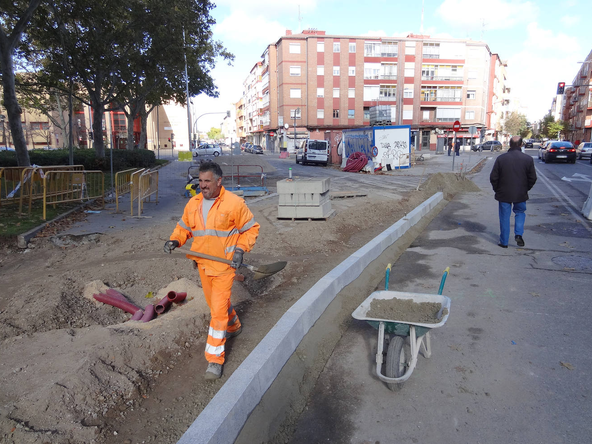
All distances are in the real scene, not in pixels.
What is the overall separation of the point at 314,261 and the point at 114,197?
9179 millimetres

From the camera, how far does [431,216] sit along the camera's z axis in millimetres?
10926

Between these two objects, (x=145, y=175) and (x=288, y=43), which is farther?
(x=288, y=43)

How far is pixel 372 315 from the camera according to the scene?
3609 millimetres

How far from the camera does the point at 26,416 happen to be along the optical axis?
2.79 meters

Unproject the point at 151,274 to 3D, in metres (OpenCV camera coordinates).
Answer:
(-2.09, 0.76, 6.17)

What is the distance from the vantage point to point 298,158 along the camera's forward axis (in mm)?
36532

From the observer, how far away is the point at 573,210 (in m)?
11.1

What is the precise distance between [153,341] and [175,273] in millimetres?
2402

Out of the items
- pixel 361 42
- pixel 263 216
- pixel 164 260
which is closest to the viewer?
pixel 164 260

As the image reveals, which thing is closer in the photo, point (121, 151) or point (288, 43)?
point (121, 151)

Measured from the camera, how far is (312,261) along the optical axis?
686 cm

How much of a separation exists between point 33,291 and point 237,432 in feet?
12.5

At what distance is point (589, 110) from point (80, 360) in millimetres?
93284

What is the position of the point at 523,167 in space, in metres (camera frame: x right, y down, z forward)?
(3.89, -0.93, 7.25)

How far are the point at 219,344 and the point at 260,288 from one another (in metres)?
2.42

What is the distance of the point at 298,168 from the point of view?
31.1 meters

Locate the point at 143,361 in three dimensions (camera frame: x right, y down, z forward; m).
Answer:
(-1.30, 1.19, 3.63)

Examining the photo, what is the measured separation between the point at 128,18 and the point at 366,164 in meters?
15.6

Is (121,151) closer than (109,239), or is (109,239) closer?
(109,239)

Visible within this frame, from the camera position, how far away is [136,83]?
25187 millimetres

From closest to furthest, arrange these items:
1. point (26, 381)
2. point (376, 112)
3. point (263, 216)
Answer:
point (26, 381), point (263, 216), point (376, 112)

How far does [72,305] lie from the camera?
5.06 meters
